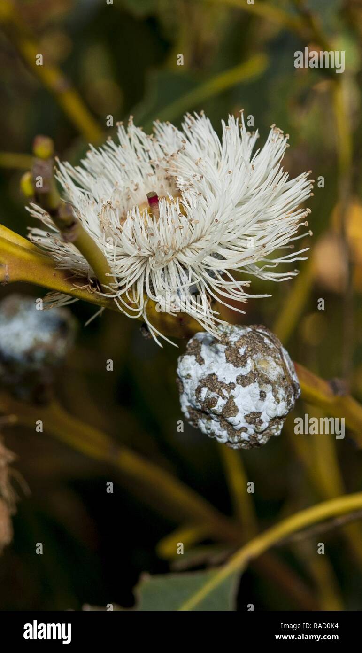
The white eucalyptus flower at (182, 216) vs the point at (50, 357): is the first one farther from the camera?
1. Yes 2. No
2
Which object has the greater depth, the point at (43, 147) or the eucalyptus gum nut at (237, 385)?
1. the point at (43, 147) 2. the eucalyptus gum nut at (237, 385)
2
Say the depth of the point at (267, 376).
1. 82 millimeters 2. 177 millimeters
2
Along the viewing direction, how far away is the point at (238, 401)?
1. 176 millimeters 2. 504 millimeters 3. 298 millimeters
1
